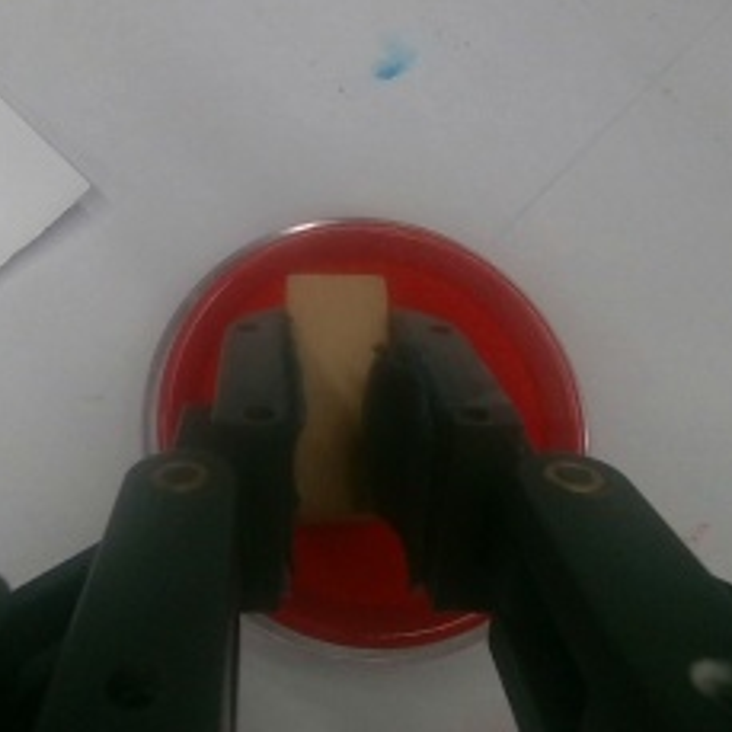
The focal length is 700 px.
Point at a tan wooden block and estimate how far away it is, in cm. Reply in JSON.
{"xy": [334, 385], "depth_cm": 10.4}
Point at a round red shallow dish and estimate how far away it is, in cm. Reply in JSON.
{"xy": [346, 576], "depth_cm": 11.3}
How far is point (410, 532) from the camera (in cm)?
8.7
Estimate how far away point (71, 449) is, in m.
0.130
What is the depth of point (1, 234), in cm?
14.1
